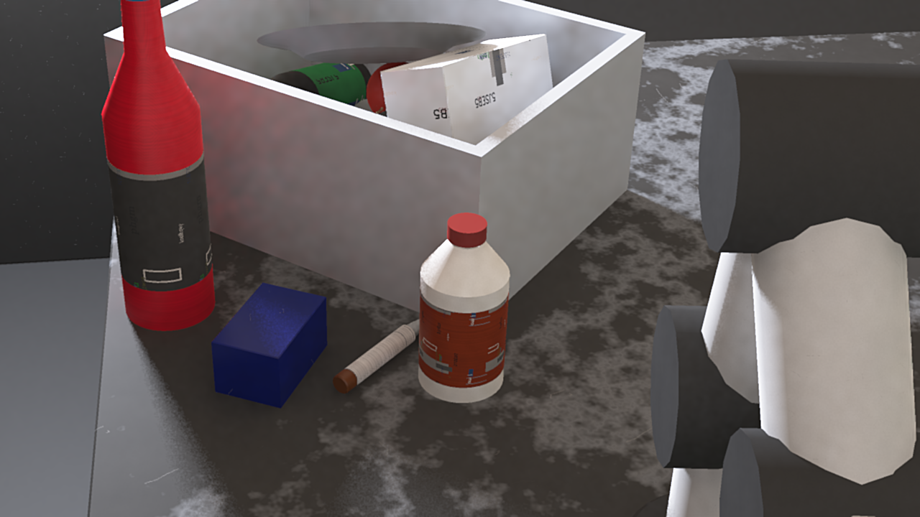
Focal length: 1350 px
Is the marker at 376,357 nearer than 0.61 m to the camera or not?
Answer: no
Which is the closer of the two, the box at 269,345 or the plate at 371,41?
Answer: box
distance from camera to point 144,120 (meters)? Number only.
Answer: 1.03
